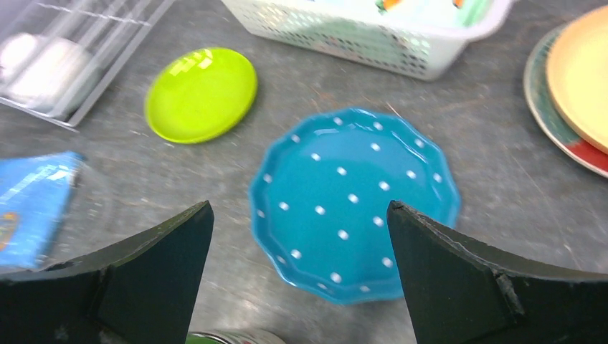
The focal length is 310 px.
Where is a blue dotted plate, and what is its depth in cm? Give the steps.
Location: (353, 161)
Endpoints: (291, 283), (408, 123)
Span in pixels = √((408 - 291)² + (283 - 123)²) = 198 px
True span ≈ 19.3 cm
Depth = focal length × true span / span in pixels = 310 × 19.3 / 198 = 30.2 cm
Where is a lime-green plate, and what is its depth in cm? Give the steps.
Location: (201, 93)
Endpoints: (152, 128), (250, 63)
Span in pixels = √((250 - 152)² + (128 - 63)²) = 118 px
True span ≈ 15.1 cm
Depth = focal length × true span / span in pixels = 310 × 15.1 / 118 = 39.7 cm
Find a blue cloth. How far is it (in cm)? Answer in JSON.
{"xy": [36, 178], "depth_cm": 38.9}
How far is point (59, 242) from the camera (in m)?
0.359
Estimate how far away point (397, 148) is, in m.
0.321
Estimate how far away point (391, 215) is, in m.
0.144
